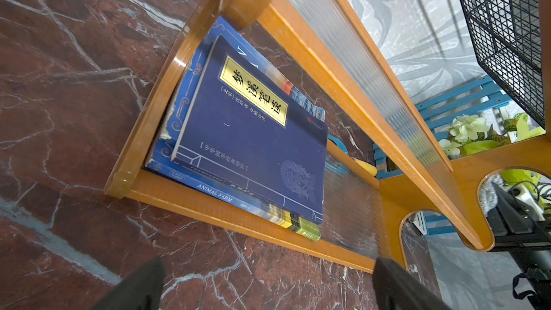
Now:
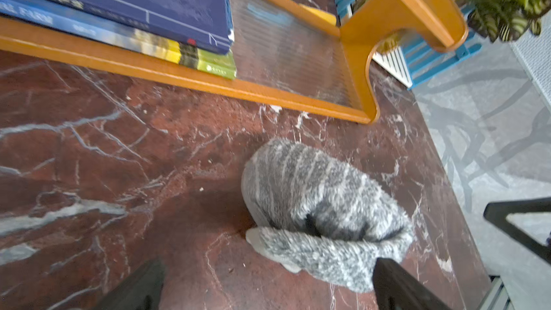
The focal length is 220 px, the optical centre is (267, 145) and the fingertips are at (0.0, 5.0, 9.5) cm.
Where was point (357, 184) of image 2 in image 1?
out of view
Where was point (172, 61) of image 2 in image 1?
[283, 227]
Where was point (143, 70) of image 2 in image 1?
[268, 237]
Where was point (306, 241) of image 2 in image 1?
out of view
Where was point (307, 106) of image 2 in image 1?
[357, 265]
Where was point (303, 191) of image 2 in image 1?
out of view
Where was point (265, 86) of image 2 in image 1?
[330, 243]
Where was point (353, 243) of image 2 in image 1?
out of view
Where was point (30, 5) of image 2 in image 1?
[225, 192]
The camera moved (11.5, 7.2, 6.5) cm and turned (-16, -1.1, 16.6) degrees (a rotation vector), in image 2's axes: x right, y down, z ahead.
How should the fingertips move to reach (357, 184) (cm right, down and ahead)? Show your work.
Match in image 1: out of view, so can't triangulate
Estimated depth ≈ 15.5 cm
Right of the camera ≈ 6.3 cm
Down from the camera ≈ 2.5 cm
Offset = (right, down, depth) - fingertips = (6.3, 2.5, 15.5) - (0.0, 5.0, 9.5) = (6.3, -2.5, 6.0) cm
Between the fingers? no
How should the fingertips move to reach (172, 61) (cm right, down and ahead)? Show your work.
Match in image 1: (283, 227)
Lens distortion: small
Corrected for the turn = (283, 227) rotated by (16, 1.1, -16.6) degrees = (299, 155)
Shift in x = 299 - 172 = 127 px
Pixels from centre = 299 - 267 = 32 px
Depth = (focal length * move right - pixels from centre * move ahead) / shift = (220 * 11.5 - 32 * 6.5) / 127 = (2530 - 208) / 127 = 2322 / 127 = 18.3 cm
Right of the camera ≈ -7.9 cm
Down from the camera ≈ -6.5 cm
Offset = (right, down, depth) - fingertips = (-7.9, -6.5, 18.3) - (0.0, 5.0, 9.5) = (-7.9, -11.5, 8.8) cm
Between the fingers? no
